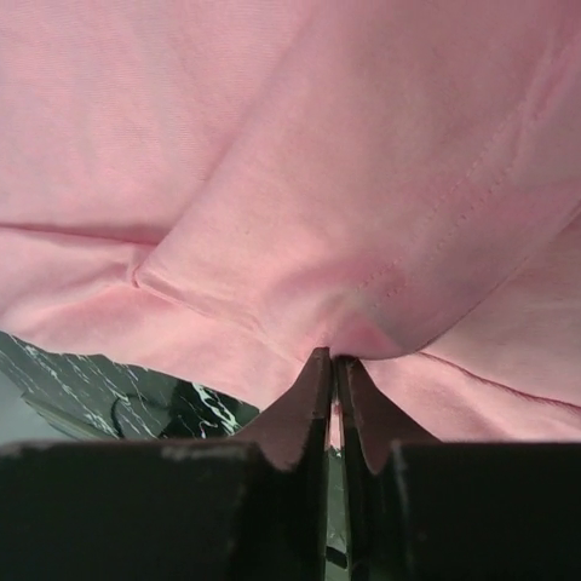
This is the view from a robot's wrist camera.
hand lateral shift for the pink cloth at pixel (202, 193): Left 1.7 inches.
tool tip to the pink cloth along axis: 1.7 inches.
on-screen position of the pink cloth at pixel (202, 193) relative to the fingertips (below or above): Above.
